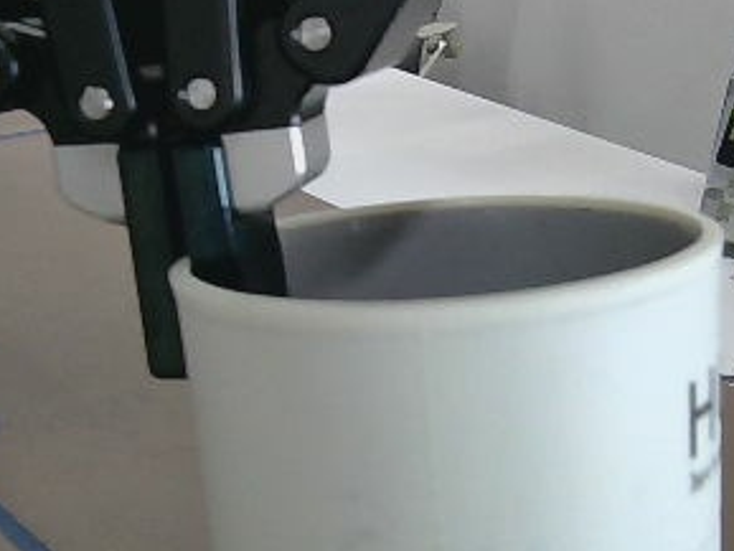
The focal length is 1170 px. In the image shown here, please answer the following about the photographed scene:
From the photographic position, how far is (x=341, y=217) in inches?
8.61

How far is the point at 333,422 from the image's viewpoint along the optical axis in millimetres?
158

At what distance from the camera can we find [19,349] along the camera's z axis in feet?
2.162

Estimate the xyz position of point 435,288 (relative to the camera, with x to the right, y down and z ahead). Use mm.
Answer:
(13, 2, 222)

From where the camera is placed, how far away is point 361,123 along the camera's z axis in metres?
1.499

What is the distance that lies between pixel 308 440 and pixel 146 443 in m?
0.438

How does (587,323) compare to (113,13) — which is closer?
(587,323)

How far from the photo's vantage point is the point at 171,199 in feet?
0.622

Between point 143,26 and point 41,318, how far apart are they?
53.3 cm

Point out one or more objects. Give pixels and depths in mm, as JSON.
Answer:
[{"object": "cup", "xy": [460, 529], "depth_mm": 157}]

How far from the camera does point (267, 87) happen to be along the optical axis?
0.182 meters

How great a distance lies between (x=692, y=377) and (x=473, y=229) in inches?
2.51

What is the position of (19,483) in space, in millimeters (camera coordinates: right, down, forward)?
(-159, 95, 541)

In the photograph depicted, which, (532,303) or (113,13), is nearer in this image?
(532,303)

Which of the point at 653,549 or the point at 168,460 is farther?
the point at 168,460

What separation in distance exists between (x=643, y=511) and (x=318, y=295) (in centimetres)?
8.0

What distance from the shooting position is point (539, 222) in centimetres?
21.2

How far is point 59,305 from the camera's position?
0.710 meters
